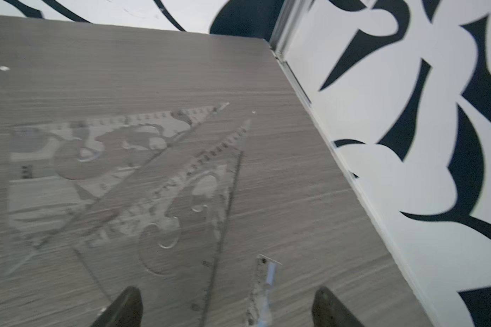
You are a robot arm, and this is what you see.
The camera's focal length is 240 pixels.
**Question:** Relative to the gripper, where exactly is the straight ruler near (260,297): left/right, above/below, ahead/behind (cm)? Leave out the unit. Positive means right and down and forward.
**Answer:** (2.2, 10.6, 7.6)

